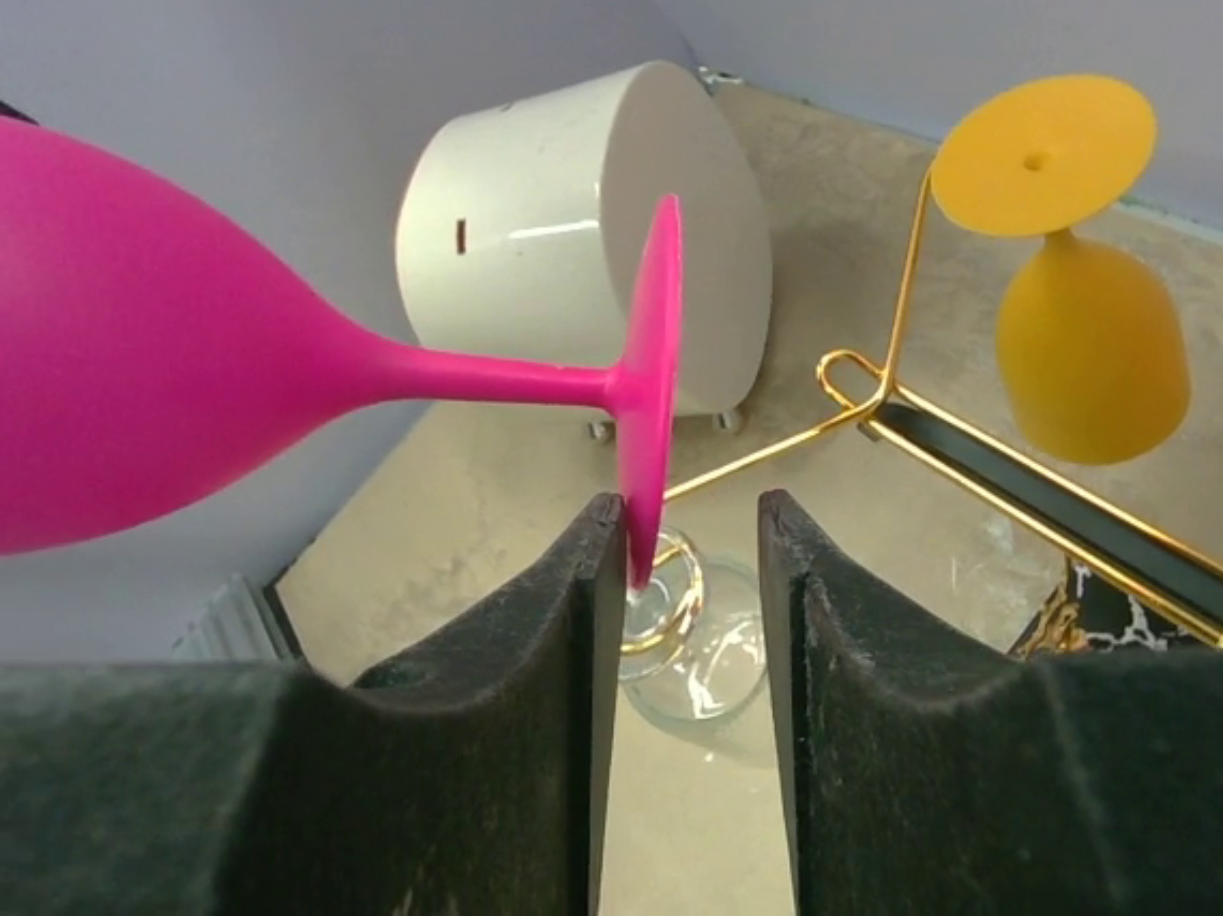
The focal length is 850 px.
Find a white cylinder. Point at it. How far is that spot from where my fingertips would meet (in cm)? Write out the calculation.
Where the fingertips would meet: at (694, 502), depth ≈ 15.0 cm
White cylinder: at (526, 209), depth ≈ 50.9 cm
Ahead = object depth − fingertip depth = 50.9 − 15.0 = 35.9 cm
Right of the fingertips ≈ -10.4 cm
Down from the fingertips ≈ -13.9 cm
Straight-line distance = √(ahead² + right² + down²) = √(35.9² + (-10.4)² + (-13.9)²) = 39.9 cm
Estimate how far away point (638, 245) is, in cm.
51.1
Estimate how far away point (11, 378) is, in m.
0.138
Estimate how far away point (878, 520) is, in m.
0.569
